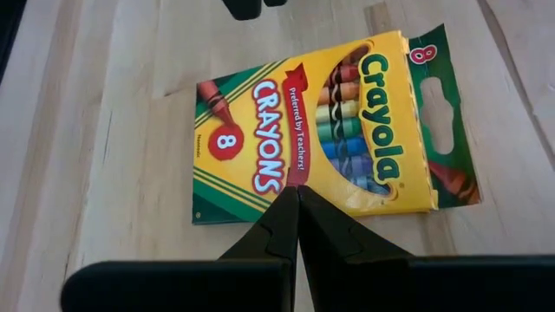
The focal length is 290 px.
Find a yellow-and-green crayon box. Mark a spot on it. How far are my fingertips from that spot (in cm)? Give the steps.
Where the fingertips would meet: at (303, 203), depth ≈ 10.9 cm
Yellow-and-green crayon box: at (307, 121), depth ≈ 10.6 cm
Forward = object depth − fingertip depth = 10.6 − 10.9 = -0.3 cm
Right of the fingertips ≈ 0.1 cm
Down from the fingertips ≈ -3.1 cm
Total distance = √(forward² + right² + down²) = √((-0.3)² + 0.1² + (-3.1)²) = 3.1 cm
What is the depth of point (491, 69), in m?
0.096
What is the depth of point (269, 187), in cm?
10.5
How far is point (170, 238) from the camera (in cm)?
12.5
